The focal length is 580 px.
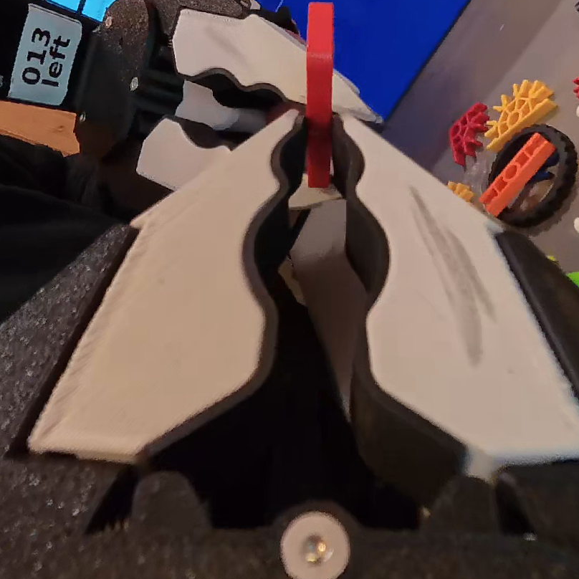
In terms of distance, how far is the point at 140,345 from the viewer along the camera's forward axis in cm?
7.9

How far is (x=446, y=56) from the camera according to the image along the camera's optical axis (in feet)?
1.050

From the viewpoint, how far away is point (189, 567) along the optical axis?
5.6cm

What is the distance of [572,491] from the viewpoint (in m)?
0.063

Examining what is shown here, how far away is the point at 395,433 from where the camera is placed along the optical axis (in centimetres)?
7.5

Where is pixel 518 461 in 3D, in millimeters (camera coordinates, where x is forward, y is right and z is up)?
(66, 25, -18)

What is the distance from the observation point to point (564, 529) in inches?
2.39

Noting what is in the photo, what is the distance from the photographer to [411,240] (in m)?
0.093

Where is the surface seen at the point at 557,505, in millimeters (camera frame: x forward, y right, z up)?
(63, 28, -21)

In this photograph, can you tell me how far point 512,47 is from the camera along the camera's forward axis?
26.5cm

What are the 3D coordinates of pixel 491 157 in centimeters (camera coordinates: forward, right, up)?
(26.3, 9.8, 6.4)

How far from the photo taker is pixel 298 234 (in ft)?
1.522
